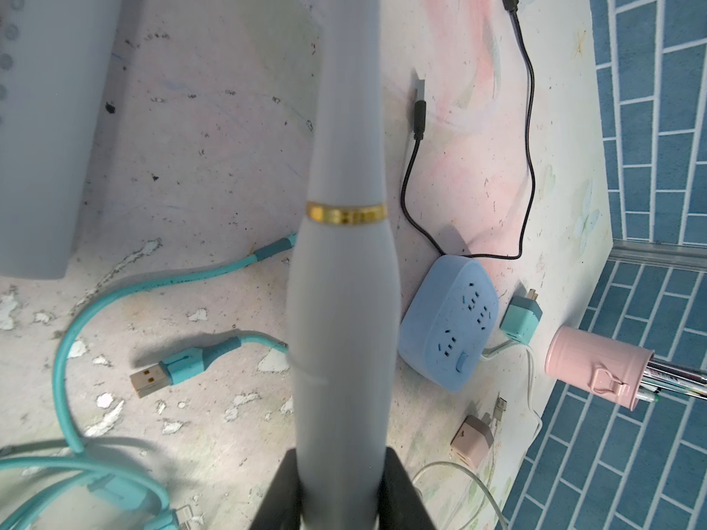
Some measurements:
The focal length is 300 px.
Input: Suppose two copies of the pink adapter slid sideways at the same speed in opposite directions. Which way, left or right, is the one that exits the photo last going?
Output: left
Input: If the camera focused exactly on the pink adapter, would the blue power strip be blurred because it lies in front of the focus or behind the focus?
Output: in front of the focus
Input: If the gripper traveled in a straight line from the camera to each object, which trip would be shorter, the pink adapter or the blue power strip?
Output: the blue power strip
